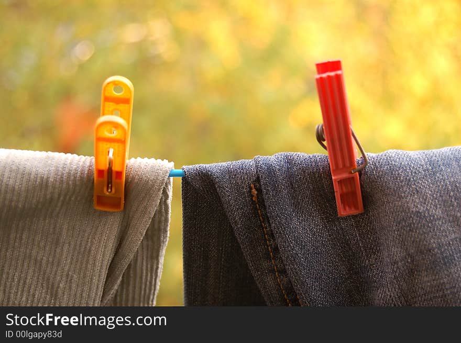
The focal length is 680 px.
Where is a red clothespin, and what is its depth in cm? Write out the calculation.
Location: (339, 137)
Opposite edges: (327, 61), (351, 214)
Size in pixels = √((351 - 327)² + (214 - 61)²) = 155 px
True size ≈ 7.3 cm
Depth = focal length × true size / size in pixels = 680 × 7.3 / 155 = 32.0 cm
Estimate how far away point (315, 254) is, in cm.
33.2
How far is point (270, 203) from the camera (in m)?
0.330
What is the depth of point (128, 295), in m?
0.357
